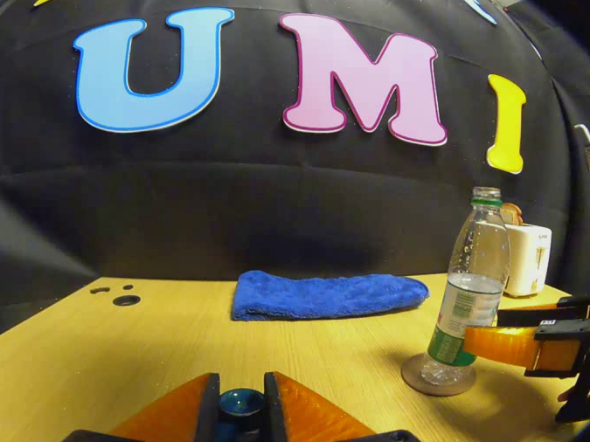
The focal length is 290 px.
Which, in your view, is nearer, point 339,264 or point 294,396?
point 294,396

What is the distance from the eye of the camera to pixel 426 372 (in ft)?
0.758

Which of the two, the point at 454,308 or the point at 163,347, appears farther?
the point at 163,347

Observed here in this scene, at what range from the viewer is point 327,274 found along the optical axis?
0.571m

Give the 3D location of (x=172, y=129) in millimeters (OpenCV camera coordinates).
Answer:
(-210, -193, 440)

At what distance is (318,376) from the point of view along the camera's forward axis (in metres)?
0.261

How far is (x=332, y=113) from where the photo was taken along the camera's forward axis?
47.4 cm

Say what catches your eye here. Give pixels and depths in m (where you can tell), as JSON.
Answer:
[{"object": "dark blue teacup lid", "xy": [241, 412], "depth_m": 0.099}, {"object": "blue towel", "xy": [327, 294], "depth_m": 0.487}, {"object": "bottle", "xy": [475, 272]}, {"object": "wooden table", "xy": [95, 355], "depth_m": 0.241}, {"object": "coaster", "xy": [414, 377], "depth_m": 0.240}]

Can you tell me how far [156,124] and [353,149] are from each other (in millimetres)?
363

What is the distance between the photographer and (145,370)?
0.236 m

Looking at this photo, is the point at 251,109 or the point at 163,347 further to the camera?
the point at 251,109

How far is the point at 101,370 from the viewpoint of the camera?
21.3 cm

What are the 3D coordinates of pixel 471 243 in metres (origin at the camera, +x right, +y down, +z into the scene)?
(0.165, 0.018, 0.218)

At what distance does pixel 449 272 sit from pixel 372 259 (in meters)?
0.339

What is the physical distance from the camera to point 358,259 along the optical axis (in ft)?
1.867

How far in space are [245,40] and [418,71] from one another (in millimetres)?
351

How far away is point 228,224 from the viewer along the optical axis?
0.511m

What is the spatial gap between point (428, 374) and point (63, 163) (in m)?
0.707
